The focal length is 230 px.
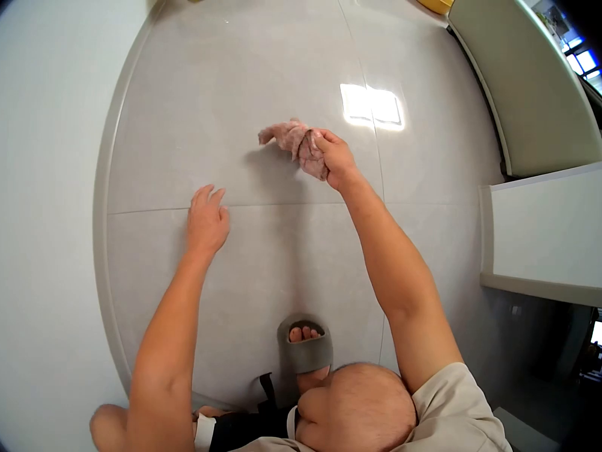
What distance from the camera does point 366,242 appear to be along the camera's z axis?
37.8 cm

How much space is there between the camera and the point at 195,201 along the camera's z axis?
43.7cm

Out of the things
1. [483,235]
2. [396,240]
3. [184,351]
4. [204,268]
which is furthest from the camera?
[483,235]

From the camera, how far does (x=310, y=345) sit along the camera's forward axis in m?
0.496

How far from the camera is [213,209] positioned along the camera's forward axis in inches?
16.86

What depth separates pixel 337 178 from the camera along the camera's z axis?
1.413ft

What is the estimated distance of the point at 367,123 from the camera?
1.975ft

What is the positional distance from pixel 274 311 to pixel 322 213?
26.9 centimetres

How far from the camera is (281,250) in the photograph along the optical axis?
543 millimetres

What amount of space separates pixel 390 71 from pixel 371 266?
748 mm

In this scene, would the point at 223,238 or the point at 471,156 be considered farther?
the point at 471,156

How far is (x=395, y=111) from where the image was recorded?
0.635m

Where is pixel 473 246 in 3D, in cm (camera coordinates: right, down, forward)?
(61.5, 7.0, 64.7)

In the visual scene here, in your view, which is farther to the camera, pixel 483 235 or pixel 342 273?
pixel 483 235

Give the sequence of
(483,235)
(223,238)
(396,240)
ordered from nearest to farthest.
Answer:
(396,240) → (223,238) → (483,235)

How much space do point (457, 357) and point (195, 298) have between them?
0.401 metres

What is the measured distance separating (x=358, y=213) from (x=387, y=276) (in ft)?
0.400

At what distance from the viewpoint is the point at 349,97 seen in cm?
59.7

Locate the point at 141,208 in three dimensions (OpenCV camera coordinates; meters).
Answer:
(-0.426, -0.047, 0.512)

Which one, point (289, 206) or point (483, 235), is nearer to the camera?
point (289, 206)

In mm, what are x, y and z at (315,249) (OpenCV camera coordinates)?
(35, 55, 552)

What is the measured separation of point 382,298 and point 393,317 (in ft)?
0.122

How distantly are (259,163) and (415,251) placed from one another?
41.0cm
